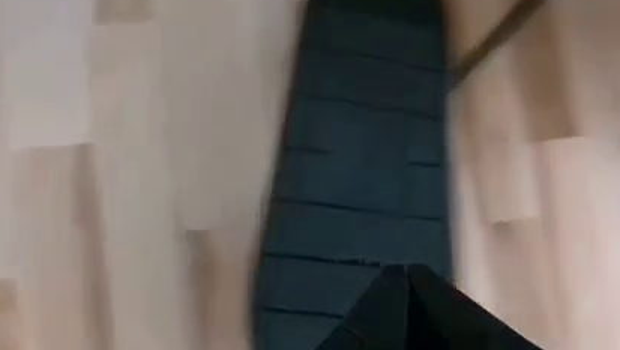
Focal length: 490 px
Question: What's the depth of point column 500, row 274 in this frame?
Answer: The camera is 296 millimetres from point column 500, row 274.

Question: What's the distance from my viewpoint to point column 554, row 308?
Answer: Point column 554, row 308 sits about 295 millimetres away.

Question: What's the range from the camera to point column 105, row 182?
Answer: 286 millimetres from the camera.

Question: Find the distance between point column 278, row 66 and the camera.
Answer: Point column 278, row 66 sits about 307 millimetres away.

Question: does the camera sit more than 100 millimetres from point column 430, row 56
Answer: yes

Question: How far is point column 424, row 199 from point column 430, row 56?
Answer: Best guess: 88 millimetres.

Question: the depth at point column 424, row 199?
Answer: About 277 millimetres.

